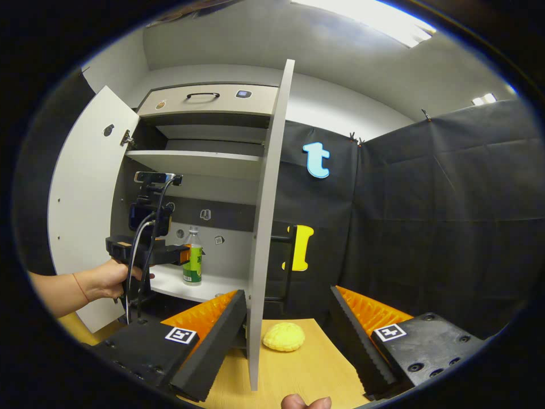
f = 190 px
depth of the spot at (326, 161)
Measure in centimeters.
119.6 cm.
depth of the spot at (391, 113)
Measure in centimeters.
199.8 cm.
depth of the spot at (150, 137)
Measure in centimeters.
57.4 cm.
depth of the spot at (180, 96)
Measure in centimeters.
46.9 cm.
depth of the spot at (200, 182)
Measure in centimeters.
77.4 cm.
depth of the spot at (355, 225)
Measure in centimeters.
111.4 cm.
